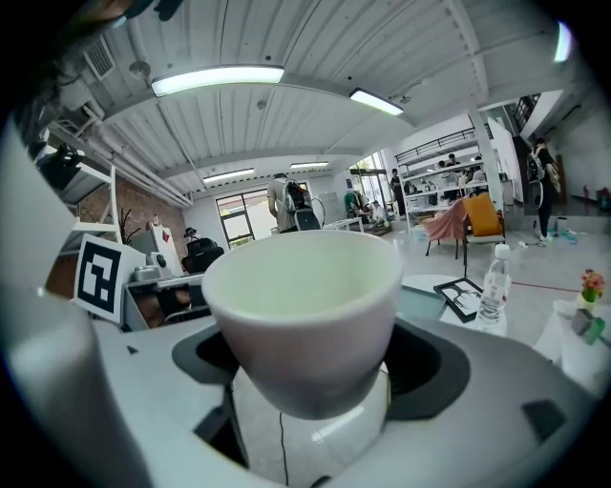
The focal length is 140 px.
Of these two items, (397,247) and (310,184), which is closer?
(397,247)

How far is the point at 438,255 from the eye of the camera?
5.993ft

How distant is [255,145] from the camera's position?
2.578 m

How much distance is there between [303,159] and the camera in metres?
3.952

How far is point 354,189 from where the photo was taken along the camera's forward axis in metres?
5.582

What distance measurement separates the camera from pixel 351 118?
7.589 ft

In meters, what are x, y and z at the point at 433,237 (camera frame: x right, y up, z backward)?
(1.939, 0.084, -1.838)

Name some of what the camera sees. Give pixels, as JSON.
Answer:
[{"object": "cup", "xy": [304, 320]}]

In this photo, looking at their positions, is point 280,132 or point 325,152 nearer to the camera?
point 280,132

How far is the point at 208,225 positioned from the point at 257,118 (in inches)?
135.53

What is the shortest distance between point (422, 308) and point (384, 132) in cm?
435.8

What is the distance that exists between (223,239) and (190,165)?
248.2cm

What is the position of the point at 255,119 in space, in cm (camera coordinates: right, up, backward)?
(-87.3, 200.7, -183.3)

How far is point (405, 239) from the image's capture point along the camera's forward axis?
10.031 feet

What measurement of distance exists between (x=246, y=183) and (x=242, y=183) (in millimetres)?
124

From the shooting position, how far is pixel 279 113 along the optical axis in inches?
73.29

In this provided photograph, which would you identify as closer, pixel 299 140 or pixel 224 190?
pixel 299 140

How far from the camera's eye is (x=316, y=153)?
336.6 centimetres
